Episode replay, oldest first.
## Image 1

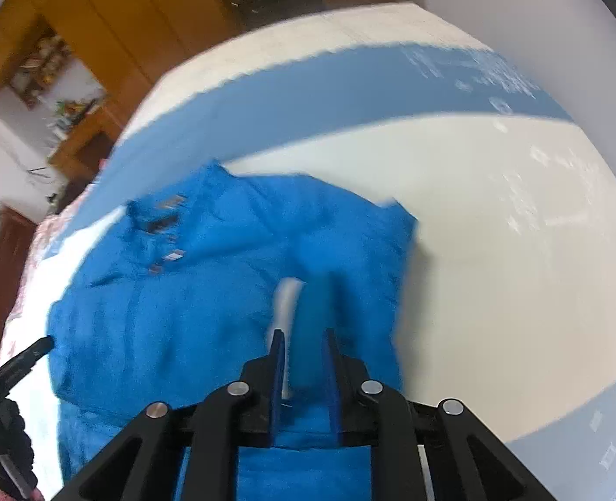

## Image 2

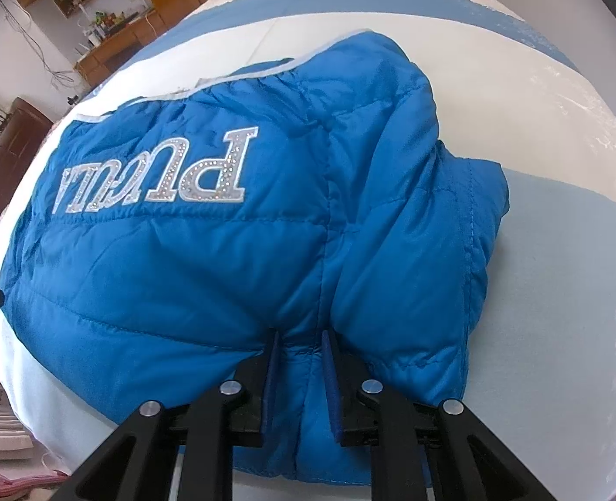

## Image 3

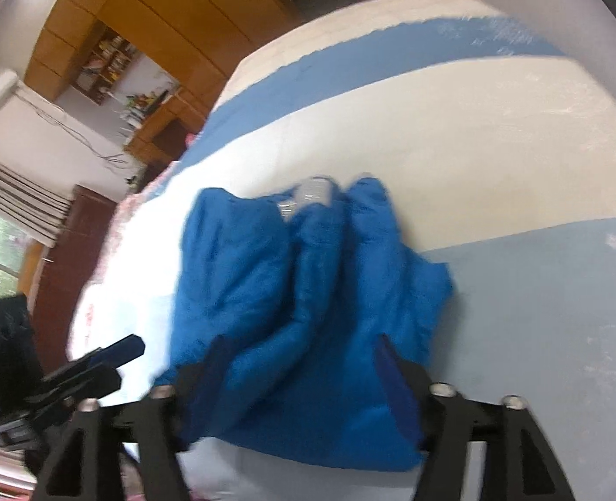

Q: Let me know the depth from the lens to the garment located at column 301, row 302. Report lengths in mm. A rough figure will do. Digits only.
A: 199
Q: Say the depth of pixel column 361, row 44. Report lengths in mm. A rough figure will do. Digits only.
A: 510
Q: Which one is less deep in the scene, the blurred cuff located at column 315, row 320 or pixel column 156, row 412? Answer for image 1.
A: pixel column 156, row 412
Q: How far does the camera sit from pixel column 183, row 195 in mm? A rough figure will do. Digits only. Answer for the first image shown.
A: 311
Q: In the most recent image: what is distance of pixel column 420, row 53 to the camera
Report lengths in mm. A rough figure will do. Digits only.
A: 389
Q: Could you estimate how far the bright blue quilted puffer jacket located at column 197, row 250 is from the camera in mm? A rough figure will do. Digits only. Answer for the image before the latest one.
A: 115
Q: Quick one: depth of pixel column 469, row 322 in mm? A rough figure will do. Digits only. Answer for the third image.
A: 196
